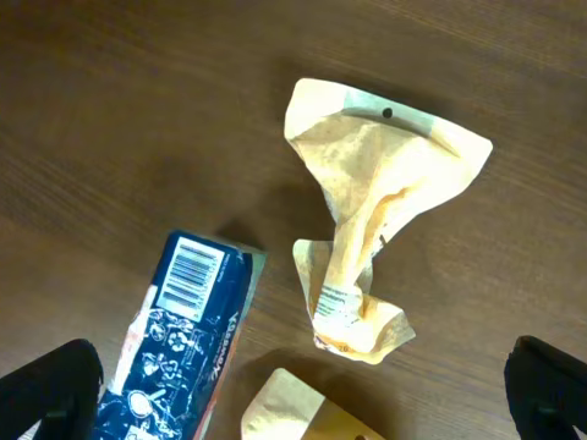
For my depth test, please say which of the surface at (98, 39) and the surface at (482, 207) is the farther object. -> surface at (98, 39)
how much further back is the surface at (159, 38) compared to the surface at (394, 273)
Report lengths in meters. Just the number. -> 0.046
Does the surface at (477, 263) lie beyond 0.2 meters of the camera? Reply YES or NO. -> YES.
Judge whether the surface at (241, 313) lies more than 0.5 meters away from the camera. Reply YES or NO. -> NO.
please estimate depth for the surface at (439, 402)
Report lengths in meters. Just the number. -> 0.291
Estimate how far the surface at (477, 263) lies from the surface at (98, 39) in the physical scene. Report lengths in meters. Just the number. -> 0.374
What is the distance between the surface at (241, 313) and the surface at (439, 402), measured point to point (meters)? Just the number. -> 0.164
